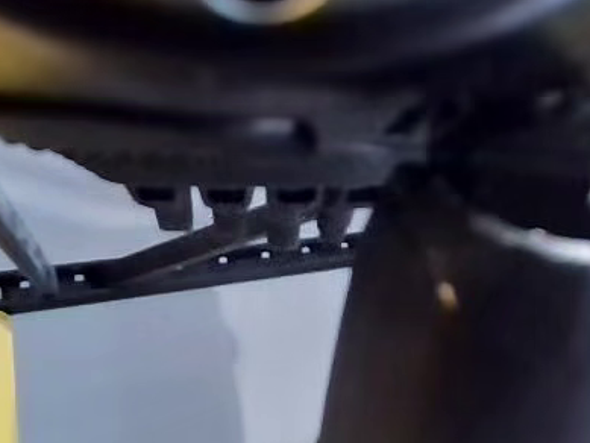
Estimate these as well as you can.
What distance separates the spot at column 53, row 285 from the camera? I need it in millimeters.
Somewhere near 485 millimeters.
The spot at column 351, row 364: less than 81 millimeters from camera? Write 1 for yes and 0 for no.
1
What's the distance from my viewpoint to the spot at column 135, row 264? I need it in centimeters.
I'd say 51.4 centimeters.
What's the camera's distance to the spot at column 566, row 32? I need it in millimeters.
45 millimeters from the camera.
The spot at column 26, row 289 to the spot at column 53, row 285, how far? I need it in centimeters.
3.3 centimeters or so.
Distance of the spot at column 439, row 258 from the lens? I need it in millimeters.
49 millimeters, roughly.
